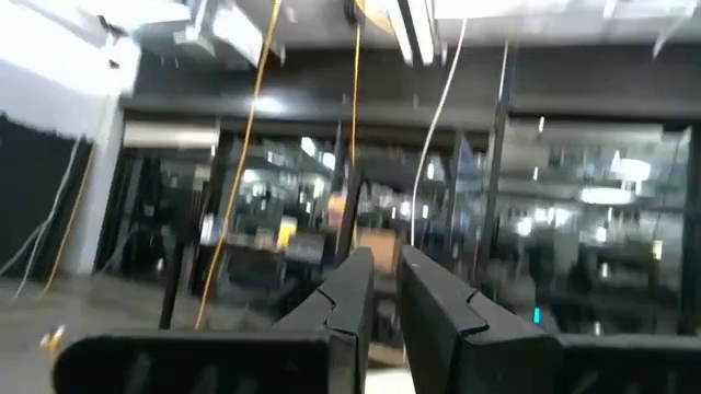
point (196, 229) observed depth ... 2.46 meters
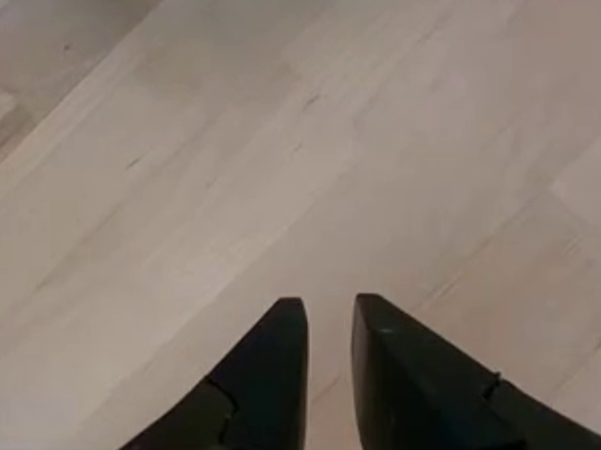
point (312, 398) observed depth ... 0.21 meters
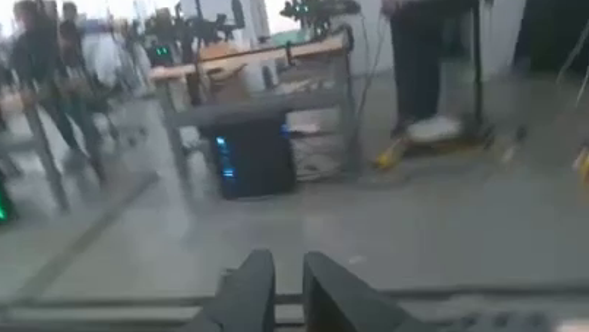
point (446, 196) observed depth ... 2.70 meters
